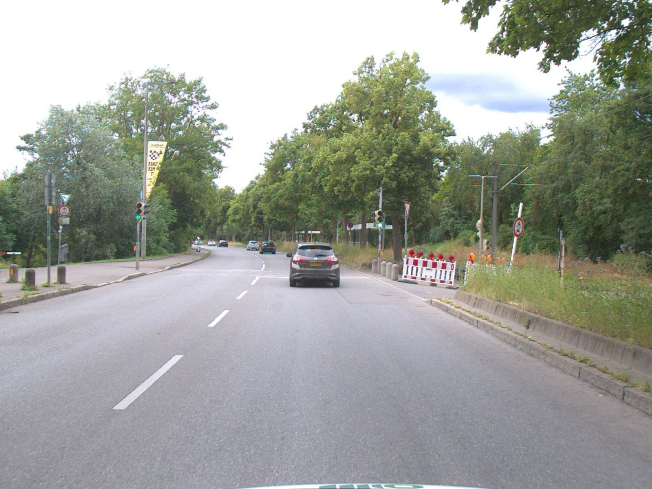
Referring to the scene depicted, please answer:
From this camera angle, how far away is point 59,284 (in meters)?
20.3

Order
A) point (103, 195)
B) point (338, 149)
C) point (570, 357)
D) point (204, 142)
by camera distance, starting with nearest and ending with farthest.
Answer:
point (570, 357) < point (338, 149) < point (103, 195) < point (204, 142)

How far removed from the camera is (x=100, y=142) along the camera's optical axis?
1817 inches

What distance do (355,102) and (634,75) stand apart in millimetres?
27837

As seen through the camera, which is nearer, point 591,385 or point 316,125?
point 591,385

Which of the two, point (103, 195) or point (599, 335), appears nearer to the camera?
point (599, 335)

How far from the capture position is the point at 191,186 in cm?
6040

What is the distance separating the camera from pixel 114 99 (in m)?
64.3

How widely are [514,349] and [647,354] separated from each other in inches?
104

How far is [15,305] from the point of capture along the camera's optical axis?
15283mm

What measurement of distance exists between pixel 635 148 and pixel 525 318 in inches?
1247

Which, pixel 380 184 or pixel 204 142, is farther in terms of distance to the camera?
pixel 204 142

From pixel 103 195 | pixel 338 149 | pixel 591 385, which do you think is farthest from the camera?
pixel 103 195

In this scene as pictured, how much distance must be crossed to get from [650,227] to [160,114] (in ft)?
157

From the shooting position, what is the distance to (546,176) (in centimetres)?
4878

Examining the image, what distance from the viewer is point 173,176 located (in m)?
60.0

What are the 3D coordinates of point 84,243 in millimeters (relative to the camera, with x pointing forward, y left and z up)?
(45919, 16733, 67)

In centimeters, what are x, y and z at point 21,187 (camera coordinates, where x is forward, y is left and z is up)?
(4636, 2127, 381)

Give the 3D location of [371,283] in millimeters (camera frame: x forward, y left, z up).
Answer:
(25387, -1752, -1423)

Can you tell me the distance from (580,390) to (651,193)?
3482cm

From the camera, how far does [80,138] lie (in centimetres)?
4580

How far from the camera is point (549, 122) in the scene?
5731 centimetres

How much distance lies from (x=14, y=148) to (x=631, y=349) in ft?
179
